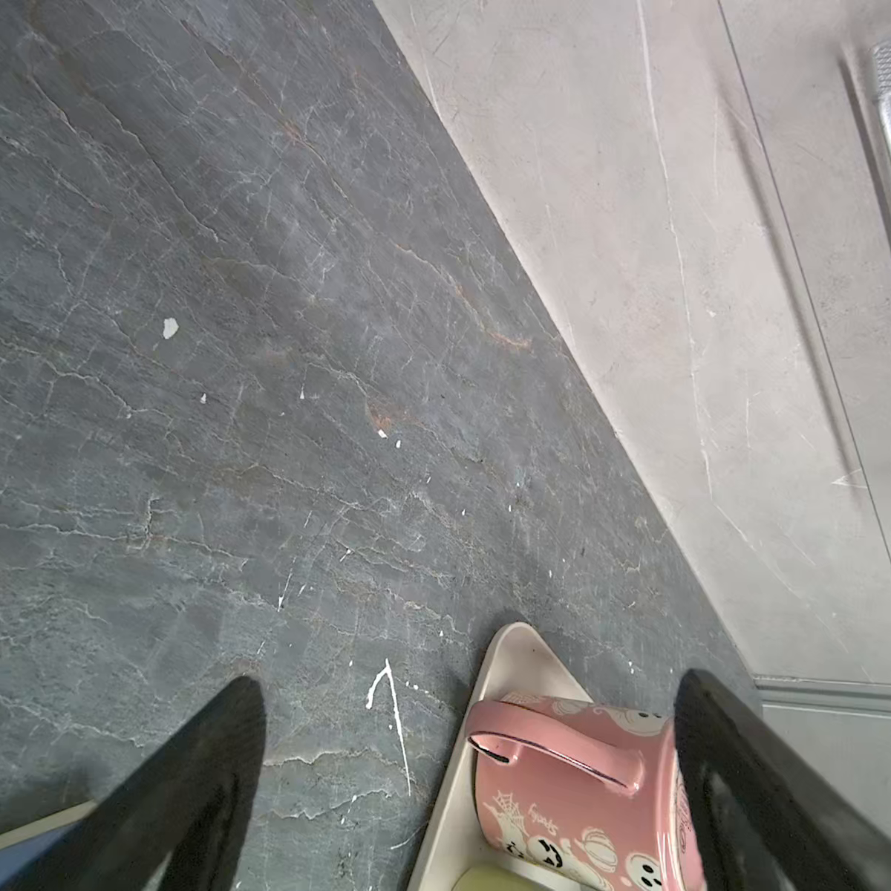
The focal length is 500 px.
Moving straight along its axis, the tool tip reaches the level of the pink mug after 9.3 centimetres.
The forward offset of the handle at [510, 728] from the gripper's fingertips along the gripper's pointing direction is 11.0 centimetres.
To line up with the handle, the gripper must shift right.
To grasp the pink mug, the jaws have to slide right.
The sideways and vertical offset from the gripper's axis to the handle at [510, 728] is 2.1 centimetres right and 17.2 centimetres down.
